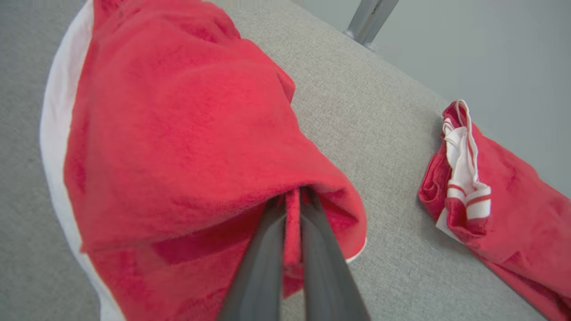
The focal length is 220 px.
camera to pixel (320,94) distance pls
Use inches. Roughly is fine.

~9 inches.

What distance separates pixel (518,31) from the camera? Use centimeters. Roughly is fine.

~42 centimeters.

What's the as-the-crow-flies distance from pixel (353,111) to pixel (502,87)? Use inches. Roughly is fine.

~21 inches.

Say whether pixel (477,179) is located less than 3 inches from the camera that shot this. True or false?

False.

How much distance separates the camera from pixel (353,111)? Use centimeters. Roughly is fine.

~23 centimeters.

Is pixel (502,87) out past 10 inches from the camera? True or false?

True.

